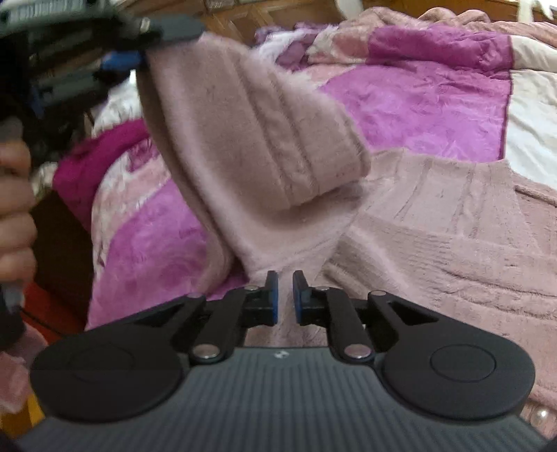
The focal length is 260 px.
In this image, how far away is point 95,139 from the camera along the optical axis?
0.55m

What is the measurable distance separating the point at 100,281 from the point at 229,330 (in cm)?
33.3

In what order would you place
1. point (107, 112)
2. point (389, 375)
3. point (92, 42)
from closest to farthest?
point (389, 375)
point (92, 42)
point (107, 112)

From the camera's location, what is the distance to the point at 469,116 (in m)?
0.30

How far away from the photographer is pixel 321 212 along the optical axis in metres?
0.22

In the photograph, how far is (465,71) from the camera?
1.350 ft

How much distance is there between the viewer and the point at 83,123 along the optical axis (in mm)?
666

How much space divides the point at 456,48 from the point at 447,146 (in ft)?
1.29

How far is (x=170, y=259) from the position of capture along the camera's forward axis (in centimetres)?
25.1

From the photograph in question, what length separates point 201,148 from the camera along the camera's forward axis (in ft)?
0.50

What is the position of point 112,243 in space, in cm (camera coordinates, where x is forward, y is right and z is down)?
(32.6, -25.4, 4.3)

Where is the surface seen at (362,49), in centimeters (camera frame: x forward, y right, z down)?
(58.0, 21.9, -45.2)

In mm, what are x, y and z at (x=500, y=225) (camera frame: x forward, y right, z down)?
(161, 183, 9)

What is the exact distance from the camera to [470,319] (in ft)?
0.40

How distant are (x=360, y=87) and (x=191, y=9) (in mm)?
1048

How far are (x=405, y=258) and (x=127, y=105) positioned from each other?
0.79 meters

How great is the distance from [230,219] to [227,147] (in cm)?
4.7

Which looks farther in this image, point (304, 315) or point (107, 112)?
point (107, 112)

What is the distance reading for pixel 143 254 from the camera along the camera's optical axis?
0.890 feet

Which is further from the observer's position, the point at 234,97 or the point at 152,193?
the point at 152,193

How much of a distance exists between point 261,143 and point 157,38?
9.3cm

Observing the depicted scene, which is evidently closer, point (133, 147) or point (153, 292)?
point (153, 292)

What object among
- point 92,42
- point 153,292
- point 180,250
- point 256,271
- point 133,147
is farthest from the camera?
point 133,147
